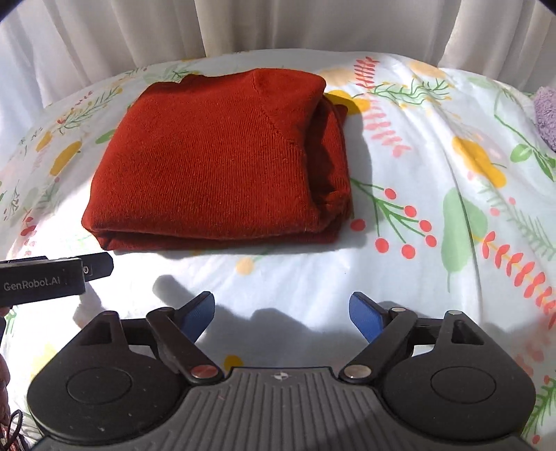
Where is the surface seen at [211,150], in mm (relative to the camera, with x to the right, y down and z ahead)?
(-56, -69, 191)

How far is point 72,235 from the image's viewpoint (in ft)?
0.755

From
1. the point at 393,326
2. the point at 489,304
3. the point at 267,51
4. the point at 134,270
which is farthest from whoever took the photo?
the point at 267,51

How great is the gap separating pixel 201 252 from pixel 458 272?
215 millimetres

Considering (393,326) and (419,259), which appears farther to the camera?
(419,259)

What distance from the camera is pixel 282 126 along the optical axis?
0.616ft

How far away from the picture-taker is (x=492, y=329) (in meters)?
0.150

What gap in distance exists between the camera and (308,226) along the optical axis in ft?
0.559

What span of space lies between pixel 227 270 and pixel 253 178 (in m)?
0.073

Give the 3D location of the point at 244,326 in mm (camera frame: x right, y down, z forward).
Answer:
(-28, 64, 176)

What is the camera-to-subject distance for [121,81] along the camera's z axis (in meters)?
0.396

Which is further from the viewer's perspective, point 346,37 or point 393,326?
point 346,37

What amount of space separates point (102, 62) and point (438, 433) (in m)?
0.768

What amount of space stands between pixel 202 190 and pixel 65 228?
0.220 metres

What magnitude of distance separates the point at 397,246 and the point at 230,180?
0.456 feet

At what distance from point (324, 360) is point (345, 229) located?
4.05 inches

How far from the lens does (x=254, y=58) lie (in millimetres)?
374

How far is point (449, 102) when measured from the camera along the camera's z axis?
28.8 cm

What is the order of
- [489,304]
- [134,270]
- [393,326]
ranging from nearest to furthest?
[393,326], [489,304], [134,270]

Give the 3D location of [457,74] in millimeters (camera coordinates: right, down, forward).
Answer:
(317, -295, 319)

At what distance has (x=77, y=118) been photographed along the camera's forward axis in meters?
0.366

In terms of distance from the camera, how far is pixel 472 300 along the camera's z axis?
0.163 m

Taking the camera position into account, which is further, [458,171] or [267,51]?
[267,51]
